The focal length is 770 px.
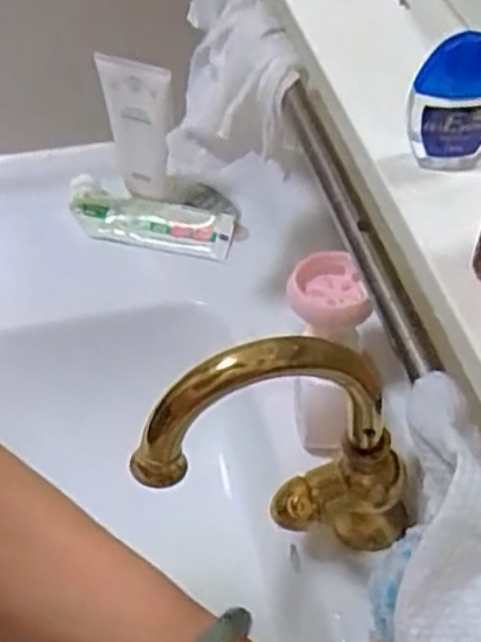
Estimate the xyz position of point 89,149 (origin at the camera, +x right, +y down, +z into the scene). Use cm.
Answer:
(-15.9, -18.1, 86.1)

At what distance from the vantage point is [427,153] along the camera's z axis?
1.059 ft

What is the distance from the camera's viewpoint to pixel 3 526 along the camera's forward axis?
0.327m

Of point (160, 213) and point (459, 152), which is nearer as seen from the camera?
point (459, 152)

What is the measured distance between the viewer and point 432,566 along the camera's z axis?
281mm

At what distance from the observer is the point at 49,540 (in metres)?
0.332

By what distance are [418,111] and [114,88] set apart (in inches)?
19.68

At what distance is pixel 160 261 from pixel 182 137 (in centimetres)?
22.9

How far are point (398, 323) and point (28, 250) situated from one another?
0.553 meters

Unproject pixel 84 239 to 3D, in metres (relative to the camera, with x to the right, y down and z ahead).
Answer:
(-0.163, -0.084, 0.839)

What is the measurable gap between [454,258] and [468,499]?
90 millimetres

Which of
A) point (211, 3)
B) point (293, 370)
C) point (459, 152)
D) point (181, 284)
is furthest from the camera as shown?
point (181, 284)

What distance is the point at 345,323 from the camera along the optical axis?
54.2 cm

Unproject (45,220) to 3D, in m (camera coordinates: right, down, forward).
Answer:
(-0.201, -0.103, 0.838)

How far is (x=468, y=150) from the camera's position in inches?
12.53

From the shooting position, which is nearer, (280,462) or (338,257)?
(338,257)

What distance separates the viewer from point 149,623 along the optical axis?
1.084ft

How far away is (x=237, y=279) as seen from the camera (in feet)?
2.653

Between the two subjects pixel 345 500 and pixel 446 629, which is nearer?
pixel 446 629

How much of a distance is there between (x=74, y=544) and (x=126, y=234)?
21.08 inches

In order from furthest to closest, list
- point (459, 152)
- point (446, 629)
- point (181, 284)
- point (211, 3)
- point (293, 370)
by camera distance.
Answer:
1. point (181, 284)
2. point (211, 3)
3. point (293, 370)
4. point (459, 152)
5. point (446, 629)

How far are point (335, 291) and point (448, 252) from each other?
0.288 m

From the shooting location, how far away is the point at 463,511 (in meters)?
0.274
